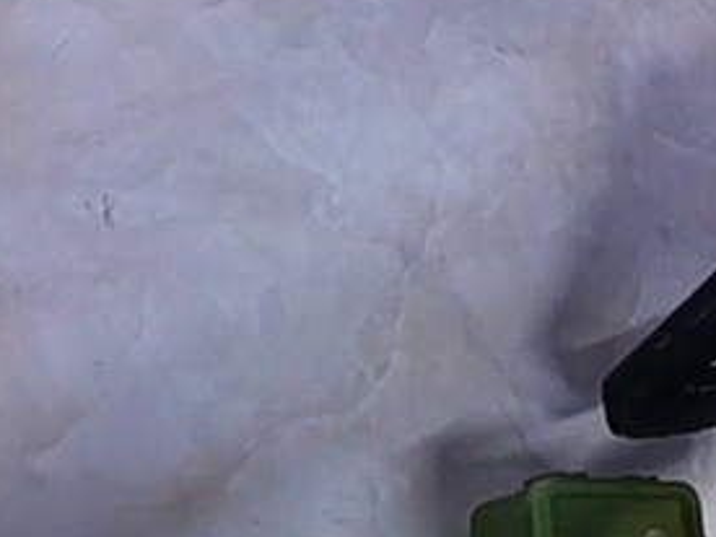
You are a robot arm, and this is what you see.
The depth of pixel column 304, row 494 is 15.0 centimeters.
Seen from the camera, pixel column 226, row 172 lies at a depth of 16.4 centimeters.
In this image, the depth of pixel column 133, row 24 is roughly 16.5 centimeters.
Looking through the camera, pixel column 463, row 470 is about 16.8 centimeters away.
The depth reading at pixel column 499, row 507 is 15.2 centimeters.
